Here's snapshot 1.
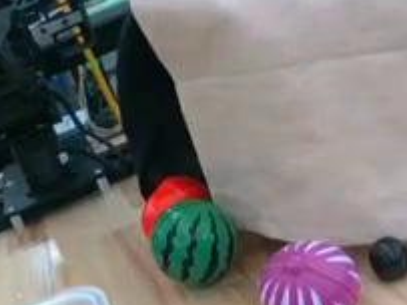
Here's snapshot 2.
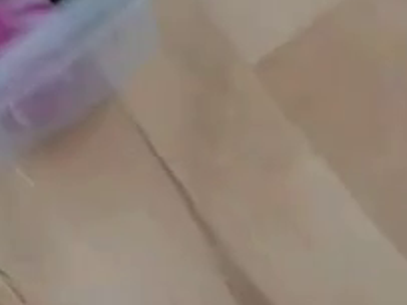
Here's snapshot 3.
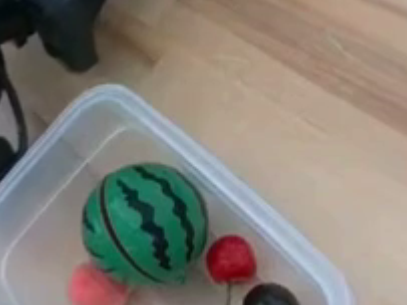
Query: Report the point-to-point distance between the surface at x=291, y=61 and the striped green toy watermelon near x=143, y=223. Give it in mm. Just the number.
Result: 139
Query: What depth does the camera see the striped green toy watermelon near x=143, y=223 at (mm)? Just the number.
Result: 294
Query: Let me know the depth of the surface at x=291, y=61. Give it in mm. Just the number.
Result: 381
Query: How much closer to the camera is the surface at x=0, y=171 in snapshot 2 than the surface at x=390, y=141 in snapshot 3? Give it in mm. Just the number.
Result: 65
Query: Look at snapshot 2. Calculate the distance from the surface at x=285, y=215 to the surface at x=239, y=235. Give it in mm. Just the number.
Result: 18
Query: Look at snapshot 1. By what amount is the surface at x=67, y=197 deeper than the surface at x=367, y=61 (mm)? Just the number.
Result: 310
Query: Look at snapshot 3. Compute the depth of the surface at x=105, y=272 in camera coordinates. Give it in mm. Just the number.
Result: 309
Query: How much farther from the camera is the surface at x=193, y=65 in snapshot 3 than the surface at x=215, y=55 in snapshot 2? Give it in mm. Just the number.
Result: 142
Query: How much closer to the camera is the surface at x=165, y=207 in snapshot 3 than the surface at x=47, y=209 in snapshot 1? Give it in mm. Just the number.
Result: 434
